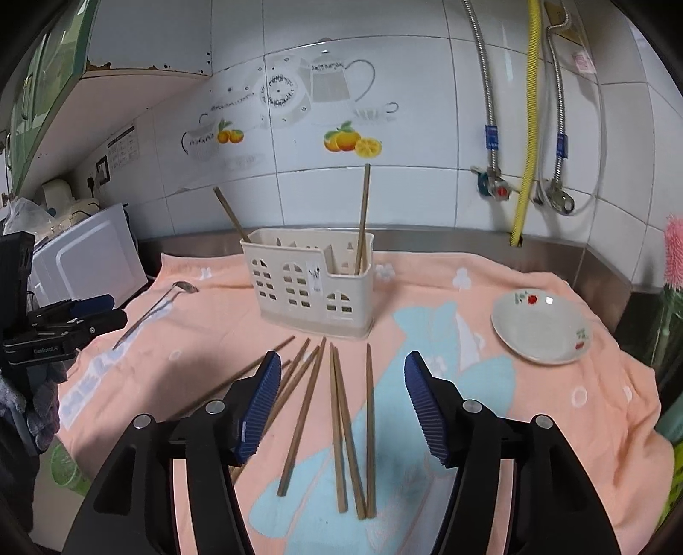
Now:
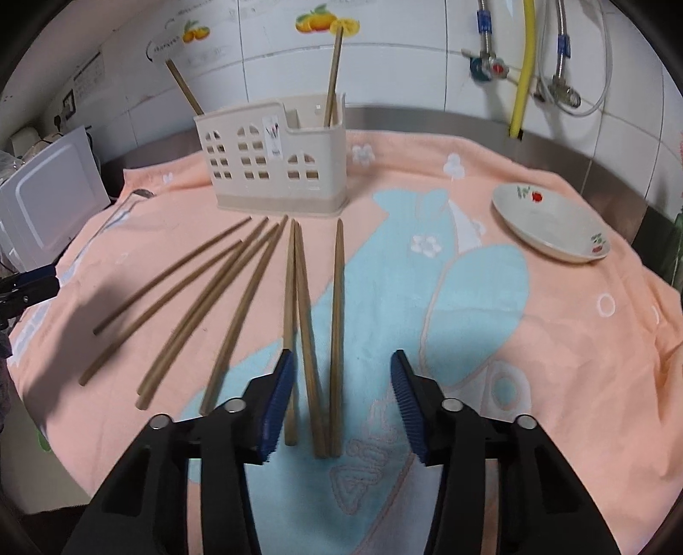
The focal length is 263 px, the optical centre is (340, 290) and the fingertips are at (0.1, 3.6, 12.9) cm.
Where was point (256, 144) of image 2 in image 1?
[300, 280]
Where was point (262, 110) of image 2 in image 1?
[305, 254]
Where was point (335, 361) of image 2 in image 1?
[370, 459]
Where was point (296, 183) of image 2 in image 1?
[333, 314]
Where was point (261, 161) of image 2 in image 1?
[303, 293]
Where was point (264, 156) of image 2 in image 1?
[307, 291]
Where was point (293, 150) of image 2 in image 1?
[331, 290]
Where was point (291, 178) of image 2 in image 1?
[329, 310]
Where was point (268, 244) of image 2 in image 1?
[313, 366]
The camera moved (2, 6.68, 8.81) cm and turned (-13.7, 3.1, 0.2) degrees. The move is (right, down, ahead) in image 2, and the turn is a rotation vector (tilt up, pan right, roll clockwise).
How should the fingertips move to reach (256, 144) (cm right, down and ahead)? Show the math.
Match in image 1: (300, 280)
Lens distortion: too large to triangulate
Depth ≈ 25.3 cm
Right of the camera ≈ -9.5 cm
Down from the camera ≈ -16.4 cm
From the fingertips = (right, down, depth) - fingertips = (-9.5, -16.4, 25.3) - (0.1, 3.6, 12.9) = (-9.6, -20.0, 12.4) cm
Is that point where the fingertips would close? no
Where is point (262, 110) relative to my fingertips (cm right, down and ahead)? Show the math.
Match in image 1: (305, 254)
Lens distortion: too large to triangulate
Depth ≈ 21.9 cm
Right of the camera ≈ -8.2 cm
Down from the camera ≈ -18.8 cm
From the fingertips = (right, down, depth) - fingertips = (-8.2, -18.8, 21.9) - (0.1, 3.6, 12.9) = (-8.3, -22.4, 9.0) cm
Is that point where the fingertips would close? no
